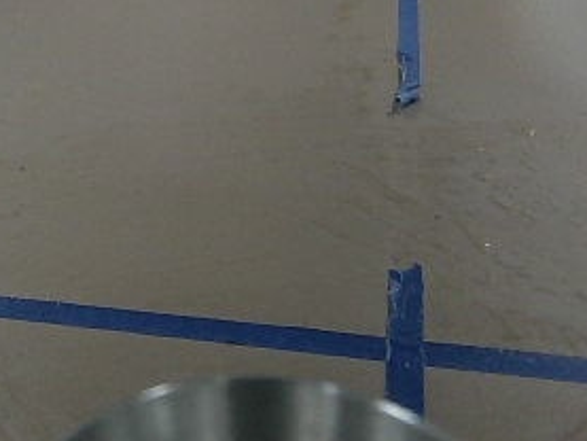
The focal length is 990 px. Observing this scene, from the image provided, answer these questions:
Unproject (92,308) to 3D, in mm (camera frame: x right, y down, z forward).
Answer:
(-61, 27, 300)

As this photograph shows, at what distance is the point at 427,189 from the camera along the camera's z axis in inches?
14.34

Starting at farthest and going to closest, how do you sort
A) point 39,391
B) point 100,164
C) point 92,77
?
point 92,77
point 100,164
point 39,391

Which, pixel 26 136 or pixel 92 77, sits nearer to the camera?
pixel 26 136

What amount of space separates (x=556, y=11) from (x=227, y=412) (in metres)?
0.448

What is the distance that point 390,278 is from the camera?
318mm

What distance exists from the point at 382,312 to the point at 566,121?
149 mm

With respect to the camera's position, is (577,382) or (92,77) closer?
(577,382)

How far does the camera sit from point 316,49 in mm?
469

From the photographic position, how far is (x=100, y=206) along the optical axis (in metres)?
0.349

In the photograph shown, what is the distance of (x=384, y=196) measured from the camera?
0.359 meters

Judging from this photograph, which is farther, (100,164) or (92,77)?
(92,77)

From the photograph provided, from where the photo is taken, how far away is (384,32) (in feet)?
1.599

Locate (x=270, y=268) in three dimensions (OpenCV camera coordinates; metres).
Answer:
(-0.008, 0.015, 0.320)

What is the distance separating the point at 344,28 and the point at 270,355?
0.814ft

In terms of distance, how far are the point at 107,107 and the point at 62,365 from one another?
166mm

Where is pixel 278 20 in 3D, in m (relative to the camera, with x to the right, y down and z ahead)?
(-0.007, -0.102, 0.501)

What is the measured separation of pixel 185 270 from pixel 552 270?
0.374 feet

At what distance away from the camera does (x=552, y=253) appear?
0.332 metres

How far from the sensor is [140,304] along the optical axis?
0.990 feet

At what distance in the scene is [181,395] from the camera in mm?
101

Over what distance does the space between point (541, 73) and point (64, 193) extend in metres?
0.221

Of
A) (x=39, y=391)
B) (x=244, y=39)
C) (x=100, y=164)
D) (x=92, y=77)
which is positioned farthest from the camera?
(x=244, y=39)
